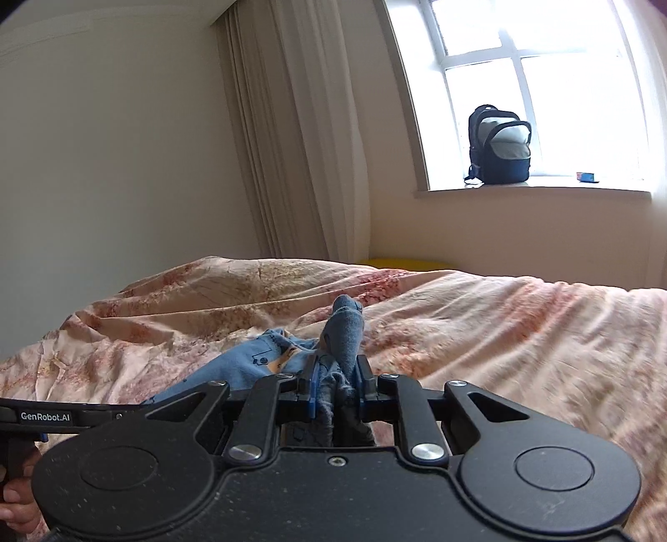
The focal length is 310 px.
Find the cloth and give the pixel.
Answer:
[249,362]

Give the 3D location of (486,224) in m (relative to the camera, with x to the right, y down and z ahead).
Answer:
(0.744, -0.310, 1.406)

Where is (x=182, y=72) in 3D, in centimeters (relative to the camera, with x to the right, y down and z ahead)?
(-112.3, -155.8, 165.1)

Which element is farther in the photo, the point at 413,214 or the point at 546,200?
the point at 413,214

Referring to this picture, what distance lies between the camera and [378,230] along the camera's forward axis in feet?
5.893

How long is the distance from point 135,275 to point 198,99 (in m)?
1.321

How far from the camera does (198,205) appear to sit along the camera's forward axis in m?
1.946

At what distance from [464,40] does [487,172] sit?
1189 millimetres

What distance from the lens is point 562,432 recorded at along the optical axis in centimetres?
4.9

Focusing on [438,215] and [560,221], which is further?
[438,215]

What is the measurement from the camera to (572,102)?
4.283 feet

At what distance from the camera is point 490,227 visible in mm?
1397

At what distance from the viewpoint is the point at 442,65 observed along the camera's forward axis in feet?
5.675

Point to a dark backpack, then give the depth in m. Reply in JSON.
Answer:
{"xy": [500, 146], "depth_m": 1.271}

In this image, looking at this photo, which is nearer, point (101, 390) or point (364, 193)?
point (101, 390)

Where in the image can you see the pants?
(344, 333)

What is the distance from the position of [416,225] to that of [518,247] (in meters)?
0.568

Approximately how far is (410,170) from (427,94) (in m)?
0.550

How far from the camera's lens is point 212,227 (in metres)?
2.051

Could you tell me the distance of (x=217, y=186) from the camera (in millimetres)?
2043
